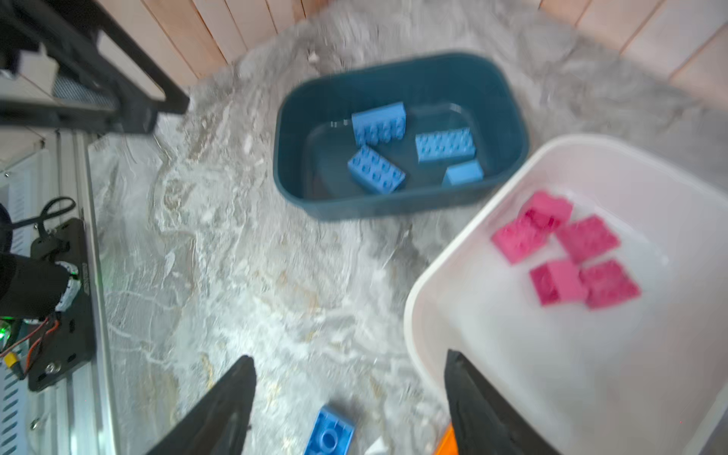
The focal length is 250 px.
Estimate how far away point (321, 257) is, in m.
0.286
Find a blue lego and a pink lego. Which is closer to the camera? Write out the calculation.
Blue lego: at (375, 173), depth ≈ 28.7 cm
Pink lego: at (587, 239), depth ≈ 22.9 cm
Comparison: 22.9 < 28.7
Closer: pink lego
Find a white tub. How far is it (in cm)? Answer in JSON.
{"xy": [615, 378], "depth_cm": 20.1}
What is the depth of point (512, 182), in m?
0.215
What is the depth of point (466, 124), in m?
0.315
